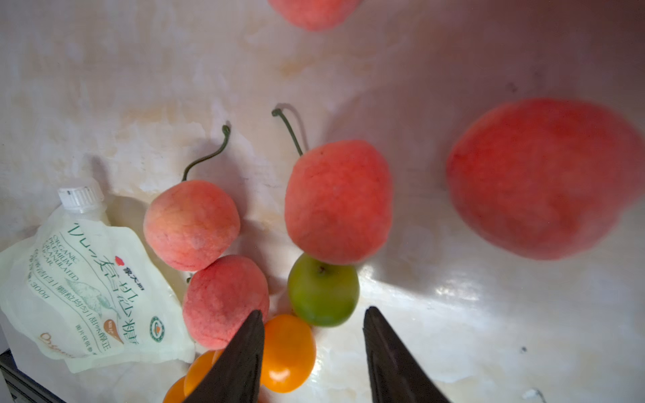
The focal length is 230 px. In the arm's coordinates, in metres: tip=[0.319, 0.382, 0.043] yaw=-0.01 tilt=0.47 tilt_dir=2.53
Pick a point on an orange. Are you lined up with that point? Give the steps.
Orange: at (286, 352)
Spot straight below the gripper: (311, 319)
Offset right in the image ≈ -0.015 m
Offset up in the image ≈ -0.025 m
Image right, in the arm's axes = (cos(yaw), sin(yaw)) = (cos(-0.01), sin(-0.01)) = (1.000, -0.010)
Image up, in the arm's axes = (-sin(yaw), cos(yaw)) = (0.010, 1.000)
Move = offset right × image right + offset up × image up = -0.015 × (1.000, -0.010) + (-0.025) × (0.010, 1.000) = (-0.015, -0.025) m
Target = tip + move = (0.319, 0.382) + (-0.015, -0.025) = (0.304, 0.357) m
Length of the move = √((-0.015)² + (-0.025)²) = 0.029 m
Lined up (within 0.02 m)? 0.029 ≥ 0.02, so no
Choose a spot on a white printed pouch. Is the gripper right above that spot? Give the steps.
White printed pouch: at (87, 285)
Spot straight below the gripper: (311, 319)
Offset right in the image ≈ -0.215 m
Offset up in the image ≈ -0.047 m (measured parallel to the ground, though from here the point appears above the landing spot)
Image right, in the arm's axes = (cos(yaw), sin(yaw)) = (cos(-0.01), sin(-0.01)) = (1.000, -0.010)
Image up, in the arm's axes = (-sin(yaw), cos(yaw)) = (0.010, 1.000)
Move = offset right × image right + offset up × image up = -0.215 × (1.000, -0.010) + (-0.047) × (0.010, 1.000) = (-0.215, -0.045) m
Target = tip + move = (0.319, 0.382) + (-0.215, -0.045) = (0.104, 0.337) m
Length of the move = √((-0.215)² + (-0.045)²) = 0.220 m
Lined up (within 0.02 m)? 0.220 ≥ 0.02, so no
